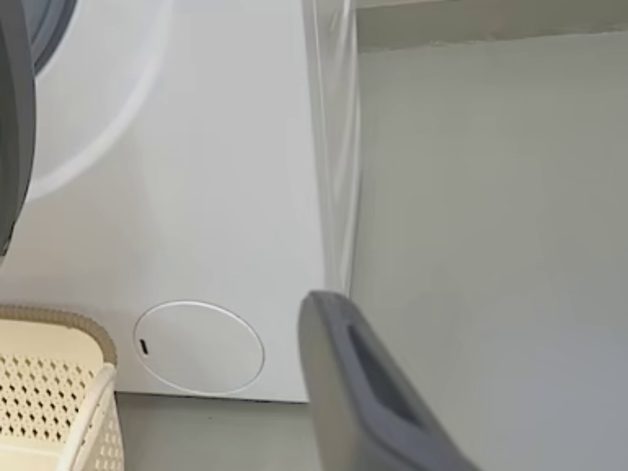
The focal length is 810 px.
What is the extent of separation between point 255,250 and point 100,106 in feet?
0.471

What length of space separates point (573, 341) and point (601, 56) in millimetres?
568

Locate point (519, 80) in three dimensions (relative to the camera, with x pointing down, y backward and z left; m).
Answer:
(-0.202, -1.120, -0.258)

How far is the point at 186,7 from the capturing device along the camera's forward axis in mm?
455

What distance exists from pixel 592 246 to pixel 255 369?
0.362 metres

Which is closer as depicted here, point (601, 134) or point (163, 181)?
point (163, 181)

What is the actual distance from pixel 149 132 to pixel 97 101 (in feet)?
0.141

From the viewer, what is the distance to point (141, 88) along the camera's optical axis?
1.618ft

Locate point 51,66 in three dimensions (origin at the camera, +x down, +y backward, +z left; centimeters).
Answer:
(-11.1, -50.3, 17.0)

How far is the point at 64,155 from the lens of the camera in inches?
21.20

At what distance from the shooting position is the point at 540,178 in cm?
92.0

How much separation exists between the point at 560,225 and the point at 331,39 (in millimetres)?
378

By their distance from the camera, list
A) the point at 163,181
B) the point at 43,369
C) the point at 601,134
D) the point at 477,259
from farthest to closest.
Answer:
the point at 601,134 → the point at 477,259 → the point at 43,369 → the point at 163,181

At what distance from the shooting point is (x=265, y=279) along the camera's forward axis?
573mm

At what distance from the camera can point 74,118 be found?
523mm

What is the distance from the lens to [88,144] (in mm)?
530

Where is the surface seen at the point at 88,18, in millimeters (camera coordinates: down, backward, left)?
(-136, -482, 138)

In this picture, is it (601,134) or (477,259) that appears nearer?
(477,259)

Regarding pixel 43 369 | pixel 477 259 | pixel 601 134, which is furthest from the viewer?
pixel 601 134

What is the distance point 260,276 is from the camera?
1.876 ft

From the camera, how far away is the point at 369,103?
1105mm

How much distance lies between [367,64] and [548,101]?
0.871 ft
